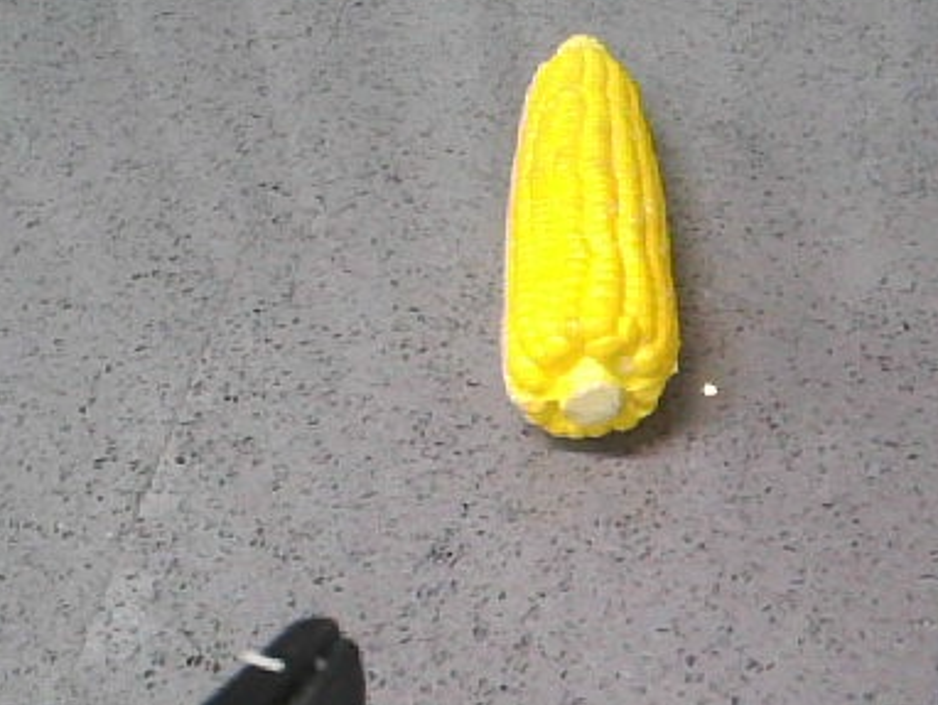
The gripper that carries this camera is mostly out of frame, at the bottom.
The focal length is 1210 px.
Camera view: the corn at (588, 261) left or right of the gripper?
Measured against the claw, the corn at (588, 261) lies left.

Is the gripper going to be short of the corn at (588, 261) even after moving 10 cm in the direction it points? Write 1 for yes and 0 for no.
1

